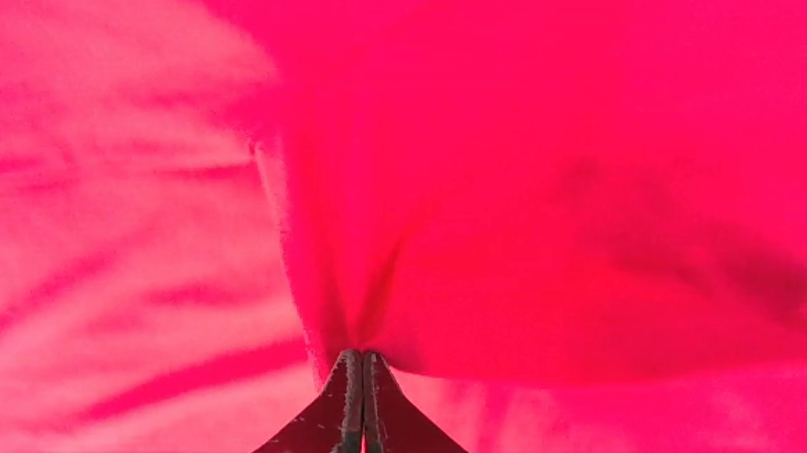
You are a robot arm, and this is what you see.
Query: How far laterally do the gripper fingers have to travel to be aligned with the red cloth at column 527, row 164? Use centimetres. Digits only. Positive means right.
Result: +5.1
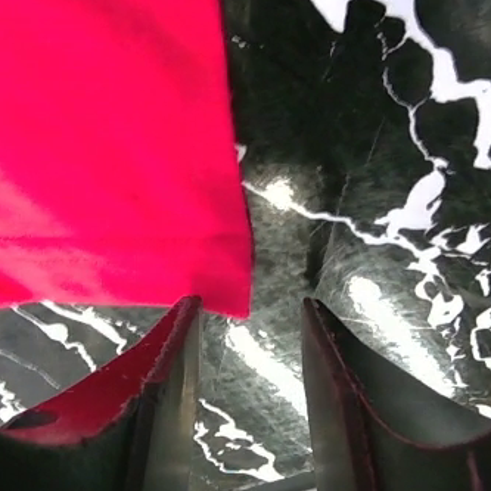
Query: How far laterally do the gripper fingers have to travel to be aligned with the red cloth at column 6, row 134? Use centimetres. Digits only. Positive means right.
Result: -5.5
